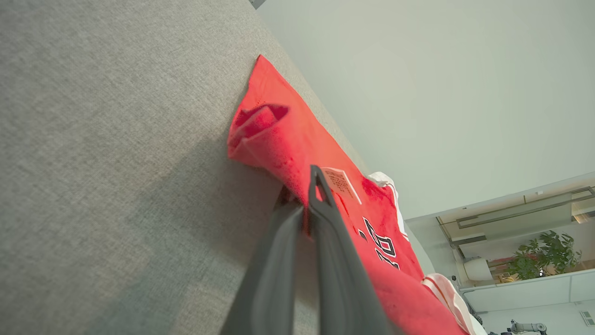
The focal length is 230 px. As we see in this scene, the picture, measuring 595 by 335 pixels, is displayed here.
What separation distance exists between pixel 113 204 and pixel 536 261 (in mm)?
5123

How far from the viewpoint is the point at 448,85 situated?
588mm

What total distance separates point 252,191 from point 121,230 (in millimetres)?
83

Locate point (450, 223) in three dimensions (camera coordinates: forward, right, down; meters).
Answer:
(3.398, 2.316, 0.932)

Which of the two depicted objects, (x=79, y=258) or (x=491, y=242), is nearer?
(x=79, y=258)

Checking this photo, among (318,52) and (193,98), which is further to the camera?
(318,52)

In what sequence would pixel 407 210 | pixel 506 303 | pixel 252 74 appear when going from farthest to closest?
pixel 506 303 → pixel 407 210 → pixel 252 74

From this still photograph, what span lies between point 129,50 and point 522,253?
5.094m

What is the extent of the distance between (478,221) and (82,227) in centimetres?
427.5

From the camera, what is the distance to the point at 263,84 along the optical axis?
23.1cm

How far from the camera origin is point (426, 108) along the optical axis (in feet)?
2.077

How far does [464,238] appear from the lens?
3.487m

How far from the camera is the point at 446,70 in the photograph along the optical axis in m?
0.567

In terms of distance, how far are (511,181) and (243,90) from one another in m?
0.912

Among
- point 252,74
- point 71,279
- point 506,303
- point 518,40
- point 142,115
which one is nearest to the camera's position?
point 71,279

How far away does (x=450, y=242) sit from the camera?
3635mm

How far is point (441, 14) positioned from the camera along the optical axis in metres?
0.501

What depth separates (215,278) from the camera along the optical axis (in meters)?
0.132

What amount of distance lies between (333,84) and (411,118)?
0.250 metres

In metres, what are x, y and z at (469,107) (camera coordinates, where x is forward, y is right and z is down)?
(0.609, 0.468, -0.147)

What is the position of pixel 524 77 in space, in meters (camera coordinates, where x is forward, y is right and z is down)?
(0.540, 0.563, -0.210)

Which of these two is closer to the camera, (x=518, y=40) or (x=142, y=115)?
(x=142, y=115)

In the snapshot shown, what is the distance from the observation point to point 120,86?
122 mm
